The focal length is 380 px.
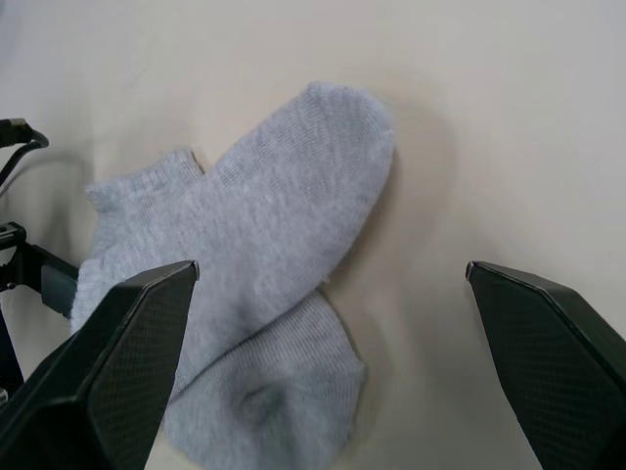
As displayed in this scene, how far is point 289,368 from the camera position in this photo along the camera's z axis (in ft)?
0.361

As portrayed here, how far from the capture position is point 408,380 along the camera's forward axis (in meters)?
0.104

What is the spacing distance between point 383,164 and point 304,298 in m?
0.046

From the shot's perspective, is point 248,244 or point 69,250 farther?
point 69,250

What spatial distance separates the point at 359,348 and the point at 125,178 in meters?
0.132

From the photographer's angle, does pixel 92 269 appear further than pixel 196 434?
Yes

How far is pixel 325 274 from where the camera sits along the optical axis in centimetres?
10.9

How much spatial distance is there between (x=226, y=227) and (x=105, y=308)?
0.067 meters

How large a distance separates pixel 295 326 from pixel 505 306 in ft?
0.186

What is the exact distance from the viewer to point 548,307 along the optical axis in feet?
0.227

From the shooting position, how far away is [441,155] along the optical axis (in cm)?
11.1

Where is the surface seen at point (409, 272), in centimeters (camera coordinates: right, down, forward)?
(2.8, 1.2, 11.0)

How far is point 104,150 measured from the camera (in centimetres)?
22.5

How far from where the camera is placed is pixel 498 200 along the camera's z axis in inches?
4.07

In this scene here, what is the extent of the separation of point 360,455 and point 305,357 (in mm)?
31

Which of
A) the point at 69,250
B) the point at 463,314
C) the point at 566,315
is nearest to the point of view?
the point at 566,315

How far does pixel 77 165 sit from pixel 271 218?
180mm

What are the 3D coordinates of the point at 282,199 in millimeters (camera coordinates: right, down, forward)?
(-10, -10, 122)

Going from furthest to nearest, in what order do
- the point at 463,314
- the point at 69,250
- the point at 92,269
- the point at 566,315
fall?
the point at 69,250, the point at 92,269, the point at 463,314, the point at 566,315

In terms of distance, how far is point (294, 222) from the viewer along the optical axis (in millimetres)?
116

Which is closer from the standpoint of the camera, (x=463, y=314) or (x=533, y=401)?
(x=533, y=401)

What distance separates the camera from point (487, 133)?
0.107 metres

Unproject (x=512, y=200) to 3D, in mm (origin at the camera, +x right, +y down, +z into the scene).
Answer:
(53, -9, 102)
